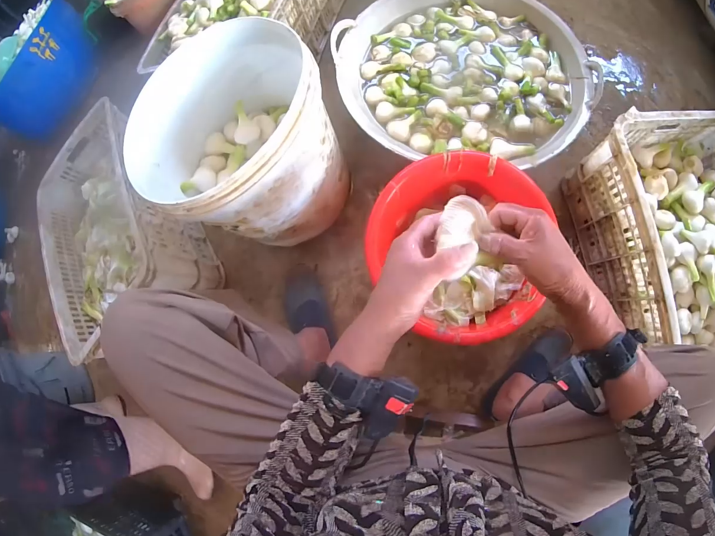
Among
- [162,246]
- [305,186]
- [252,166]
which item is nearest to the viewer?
[252,166]

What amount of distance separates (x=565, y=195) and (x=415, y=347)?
1.555 ft

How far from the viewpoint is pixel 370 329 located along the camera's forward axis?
1.108 feet

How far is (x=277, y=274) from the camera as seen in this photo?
78.7 centimetres

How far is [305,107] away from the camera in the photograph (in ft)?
1.411

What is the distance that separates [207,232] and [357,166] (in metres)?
0.404

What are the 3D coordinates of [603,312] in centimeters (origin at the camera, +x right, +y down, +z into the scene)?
(22.6, 4.2, 27.8)

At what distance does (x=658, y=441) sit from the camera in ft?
0.753

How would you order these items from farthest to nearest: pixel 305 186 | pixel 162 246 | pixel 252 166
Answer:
pixel 162 246 > pixel 305 186 > pixel 252 166

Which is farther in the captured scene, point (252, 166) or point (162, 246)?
point (162, 246)

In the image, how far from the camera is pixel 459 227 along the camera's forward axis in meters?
0.342

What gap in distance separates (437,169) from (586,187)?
1.078ft

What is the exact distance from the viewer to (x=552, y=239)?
0.982 feet

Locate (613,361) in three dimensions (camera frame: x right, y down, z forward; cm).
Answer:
(23.3, 8.9, 26.6)

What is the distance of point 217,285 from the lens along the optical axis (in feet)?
2.631

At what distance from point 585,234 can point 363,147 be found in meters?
0.542

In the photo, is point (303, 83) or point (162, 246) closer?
point (303, 83)

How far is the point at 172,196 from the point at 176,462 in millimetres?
605

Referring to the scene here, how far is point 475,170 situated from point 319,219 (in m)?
0.306

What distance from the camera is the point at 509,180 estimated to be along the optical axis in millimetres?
513

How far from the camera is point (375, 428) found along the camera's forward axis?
0.332m

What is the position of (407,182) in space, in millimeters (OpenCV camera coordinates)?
(73, -130, 536)
